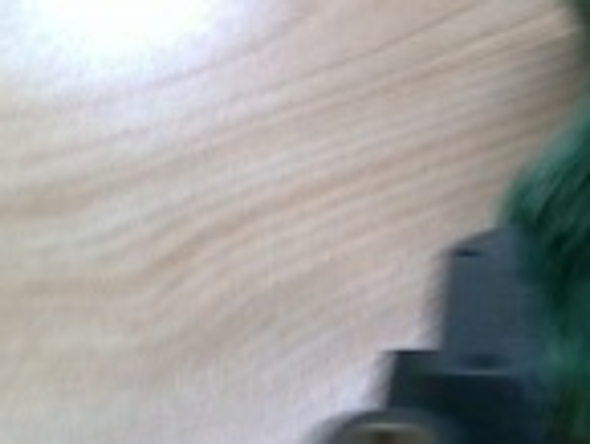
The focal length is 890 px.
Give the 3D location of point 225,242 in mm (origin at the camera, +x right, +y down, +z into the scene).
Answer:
(-10, 3, 138)

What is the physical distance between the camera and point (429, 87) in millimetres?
159

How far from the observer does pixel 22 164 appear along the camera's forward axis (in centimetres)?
14.4

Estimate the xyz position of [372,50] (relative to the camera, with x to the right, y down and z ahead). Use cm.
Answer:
(1.4, -3.1, 16.3)

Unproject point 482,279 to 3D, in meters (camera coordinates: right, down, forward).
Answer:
(0.020, 0.006, 0.091)

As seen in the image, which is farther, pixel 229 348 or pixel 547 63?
pixel 547 63

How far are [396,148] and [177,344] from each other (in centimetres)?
5.0

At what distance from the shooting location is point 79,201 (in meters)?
0.14

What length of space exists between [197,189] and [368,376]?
0.133ft

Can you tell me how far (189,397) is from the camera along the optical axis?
0.12 m

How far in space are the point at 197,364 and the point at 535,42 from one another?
0.297ft

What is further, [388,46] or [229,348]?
[388,46]

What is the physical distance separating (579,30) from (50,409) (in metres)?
0.11

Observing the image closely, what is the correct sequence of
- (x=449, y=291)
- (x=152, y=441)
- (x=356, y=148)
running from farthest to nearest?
(x=356, y=148), (x=152, y=441), (x=449, y=291)

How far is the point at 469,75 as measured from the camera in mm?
161

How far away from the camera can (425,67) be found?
0.16 metres

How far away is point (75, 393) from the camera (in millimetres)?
123

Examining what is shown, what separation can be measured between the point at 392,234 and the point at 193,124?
0.04 m

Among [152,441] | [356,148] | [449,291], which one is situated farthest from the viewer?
[356,148]

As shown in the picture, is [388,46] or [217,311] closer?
[217,311]

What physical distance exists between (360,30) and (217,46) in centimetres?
2.6

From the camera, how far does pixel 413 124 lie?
0.15 metres

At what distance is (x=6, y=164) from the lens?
14.4 centimetres
